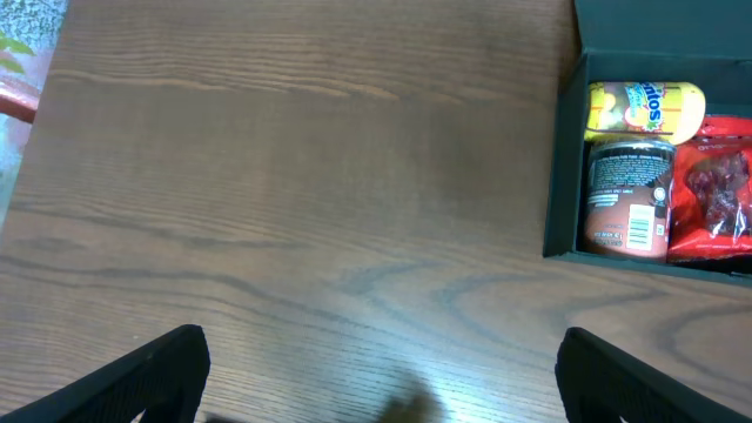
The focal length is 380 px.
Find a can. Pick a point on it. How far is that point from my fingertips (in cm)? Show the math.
Where the fingertips would meet: at (374, 346), depth ≈ 9.5 cm
Can: at (630, 165), depth ≈ 32.1 cm
Ahead = object depth - fingertip depth = 32.1 - 9.5 = 22.6 cm
Right of the fingertips ≈ 21.4 cm
Down from the fingertips ≈ -7.3 cm
Distance = sqrt(ahead^2 + right^2 + down^2) = sqrt(22.6^2 + 21.4^2 + (-7.3)^2) = 32.0 cm
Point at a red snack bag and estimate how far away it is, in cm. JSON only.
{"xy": [711, 193], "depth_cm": 32.9}
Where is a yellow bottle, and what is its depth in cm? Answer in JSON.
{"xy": [640, 111], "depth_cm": 33.6}
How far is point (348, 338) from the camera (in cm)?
40.6
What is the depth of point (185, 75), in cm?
49.9
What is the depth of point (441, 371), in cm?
38.5
